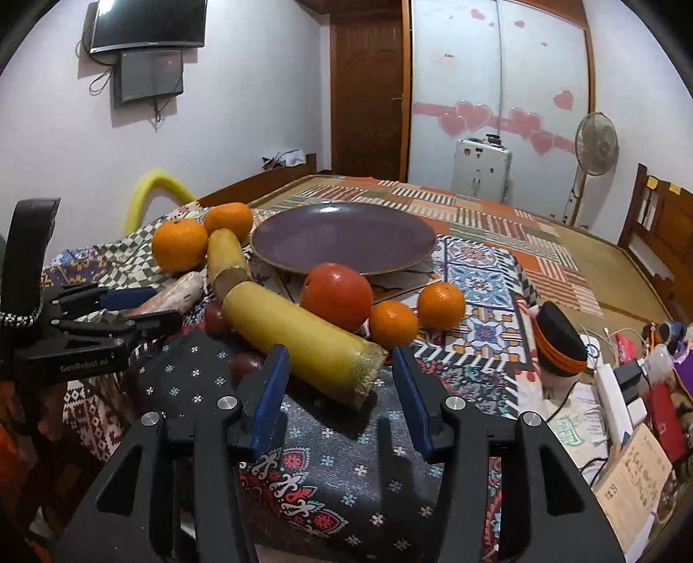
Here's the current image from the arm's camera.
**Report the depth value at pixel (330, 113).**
2.46 m.

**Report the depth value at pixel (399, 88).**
2.05 m.

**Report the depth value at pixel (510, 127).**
1.43 m.

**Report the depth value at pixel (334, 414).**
0.14 m.

